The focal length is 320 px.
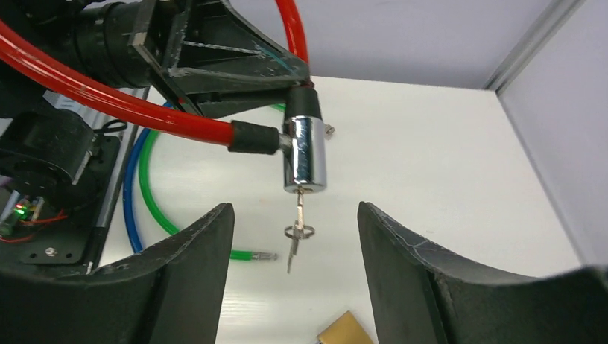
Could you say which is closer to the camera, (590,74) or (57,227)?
(57,227)

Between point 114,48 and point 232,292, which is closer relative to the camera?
point 114,48

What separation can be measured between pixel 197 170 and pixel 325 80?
311 mm

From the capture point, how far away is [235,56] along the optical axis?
7.90 inches

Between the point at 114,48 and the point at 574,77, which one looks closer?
the point at 114,48

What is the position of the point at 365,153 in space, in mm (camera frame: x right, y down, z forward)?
(105, -31, 556)

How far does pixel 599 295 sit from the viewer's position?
0.03m

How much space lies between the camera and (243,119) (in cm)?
55.7

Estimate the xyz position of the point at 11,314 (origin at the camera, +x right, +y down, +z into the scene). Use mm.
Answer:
(-35, 17, 38)

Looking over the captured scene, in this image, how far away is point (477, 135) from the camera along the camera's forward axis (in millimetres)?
620

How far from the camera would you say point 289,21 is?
0.671ft

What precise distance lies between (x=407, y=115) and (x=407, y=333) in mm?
586

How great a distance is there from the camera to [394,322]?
0.09 meters

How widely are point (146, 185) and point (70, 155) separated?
126 millimetres

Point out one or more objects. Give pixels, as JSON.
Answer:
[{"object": "key", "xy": [299, 207]}]

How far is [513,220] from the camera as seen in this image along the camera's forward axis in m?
0.53

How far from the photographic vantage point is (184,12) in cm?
20.3

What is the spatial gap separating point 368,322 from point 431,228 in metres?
0.18
